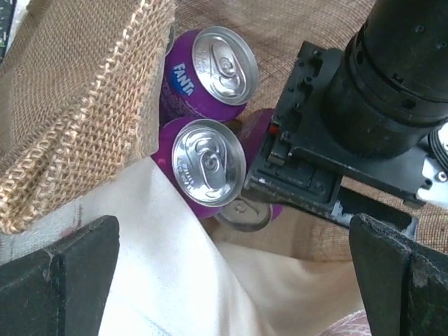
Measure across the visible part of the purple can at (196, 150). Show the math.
Real size ≈ 6.0 cm
Edge pixels: (173, 120), (233, 198)
Size in pixels = √((233 - 173)² + (198 - 120)²) = 98 px
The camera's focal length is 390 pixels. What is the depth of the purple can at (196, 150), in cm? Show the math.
Depth = focal length × real size / size in pixels = 390 × 6.0 / 98 = 23.9 cm
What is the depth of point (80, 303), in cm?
11.3
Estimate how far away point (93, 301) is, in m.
0.124
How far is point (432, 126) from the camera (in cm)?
17.3
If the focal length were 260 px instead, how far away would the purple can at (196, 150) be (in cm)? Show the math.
Depth = focal length × real size / size in pixels = 260 × 6.0 / 98 = 15.9 cm
